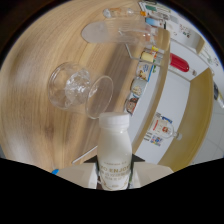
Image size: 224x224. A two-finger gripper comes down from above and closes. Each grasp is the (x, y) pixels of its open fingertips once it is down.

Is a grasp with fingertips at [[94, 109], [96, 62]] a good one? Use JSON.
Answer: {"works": true}

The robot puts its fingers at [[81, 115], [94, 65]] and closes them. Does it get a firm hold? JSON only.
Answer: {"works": true}

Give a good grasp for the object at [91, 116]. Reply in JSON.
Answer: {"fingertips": [[73, 118], [93, 63]]}

